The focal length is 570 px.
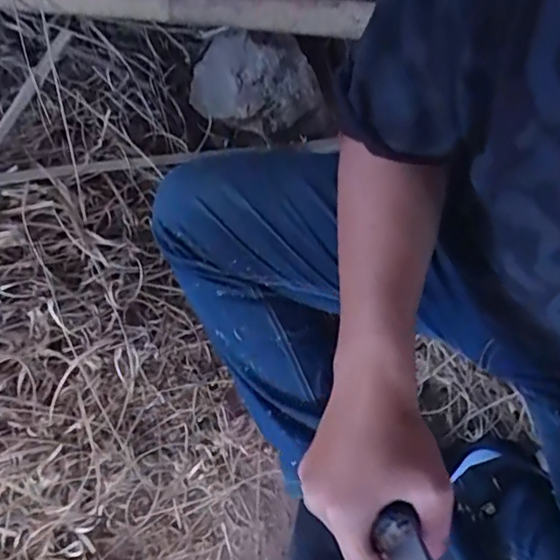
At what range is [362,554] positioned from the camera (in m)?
0.322

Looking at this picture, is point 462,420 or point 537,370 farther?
point 462,420

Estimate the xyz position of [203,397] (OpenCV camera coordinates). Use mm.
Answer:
(-97, 149, 728)

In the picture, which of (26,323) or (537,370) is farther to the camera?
(26,323)

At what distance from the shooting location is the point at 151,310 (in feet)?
2.368

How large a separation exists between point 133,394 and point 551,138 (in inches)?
22.39

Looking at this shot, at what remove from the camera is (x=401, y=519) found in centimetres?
32.3

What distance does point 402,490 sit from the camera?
325 mm

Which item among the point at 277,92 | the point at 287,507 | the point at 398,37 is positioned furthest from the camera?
the point at 277,92

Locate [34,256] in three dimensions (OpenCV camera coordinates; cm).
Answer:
(-29.0, -2.7, 67.9)

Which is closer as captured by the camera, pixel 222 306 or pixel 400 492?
pixel 400 492

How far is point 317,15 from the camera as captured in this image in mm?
665

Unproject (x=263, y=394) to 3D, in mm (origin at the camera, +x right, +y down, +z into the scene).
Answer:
(-19, 133, 662)

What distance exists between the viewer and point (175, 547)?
2.243 ft

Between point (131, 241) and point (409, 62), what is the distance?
0.485 m

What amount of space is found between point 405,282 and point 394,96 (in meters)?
0.120

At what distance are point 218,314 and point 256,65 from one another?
35.5 centimetres

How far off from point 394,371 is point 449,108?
15.9cm

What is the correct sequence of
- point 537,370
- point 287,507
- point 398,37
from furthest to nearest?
point 287,507 > point 537,370 > point 398,37

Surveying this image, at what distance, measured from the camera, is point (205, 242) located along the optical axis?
624 mm

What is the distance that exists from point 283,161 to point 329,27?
0.538 ft

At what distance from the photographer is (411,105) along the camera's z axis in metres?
0.342

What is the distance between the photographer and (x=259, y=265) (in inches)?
24.37
